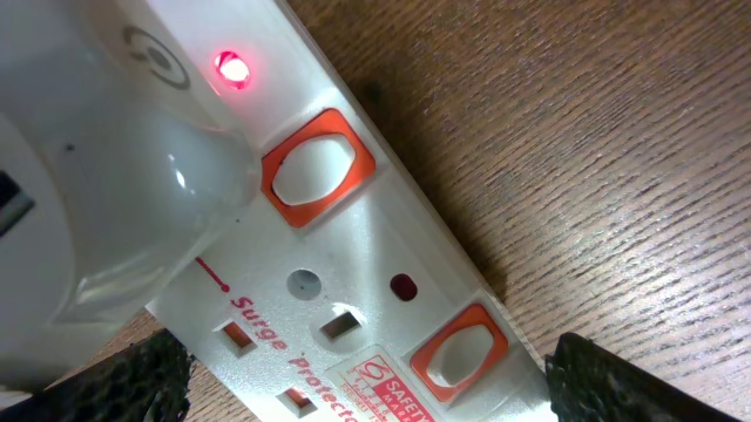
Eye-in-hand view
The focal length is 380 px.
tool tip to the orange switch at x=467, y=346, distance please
about 24mm
